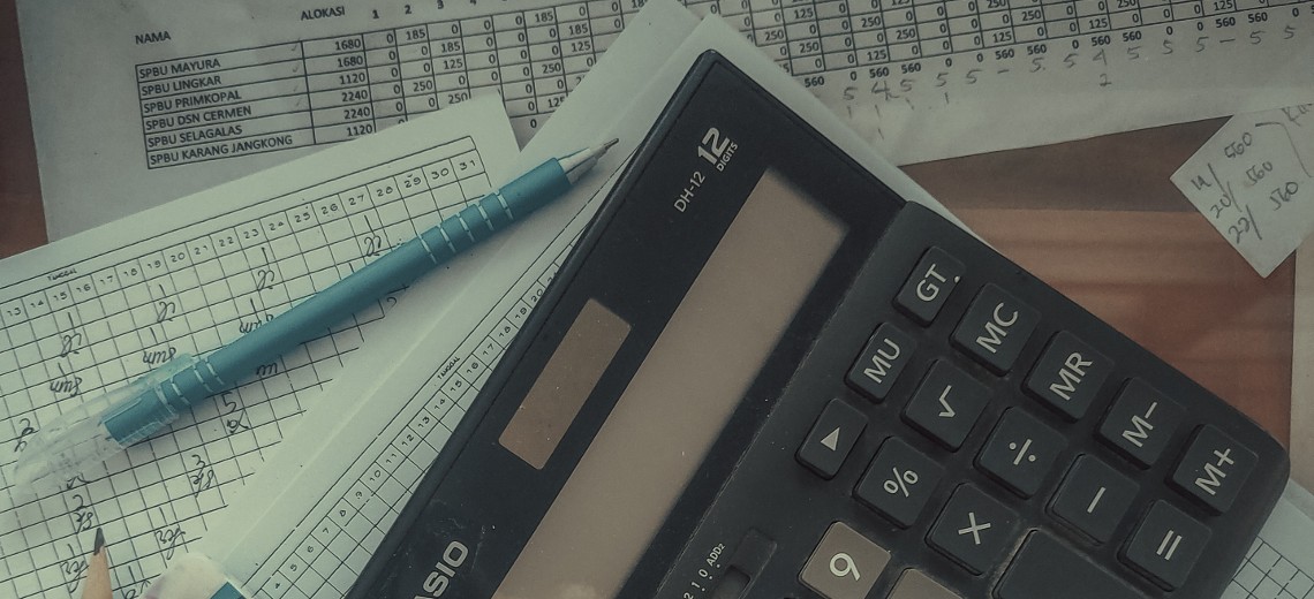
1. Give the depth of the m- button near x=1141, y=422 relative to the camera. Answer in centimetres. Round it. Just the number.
24
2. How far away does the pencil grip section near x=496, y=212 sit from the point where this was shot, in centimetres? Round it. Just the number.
29
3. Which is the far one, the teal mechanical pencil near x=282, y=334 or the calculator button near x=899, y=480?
teal mechanical pencil
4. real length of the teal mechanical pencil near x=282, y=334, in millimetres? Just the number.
162
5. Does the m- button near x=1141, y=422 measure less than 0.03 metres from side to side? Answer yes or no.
Yes.
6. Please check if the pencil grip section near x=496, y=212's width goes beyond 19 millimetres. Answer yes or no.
No.
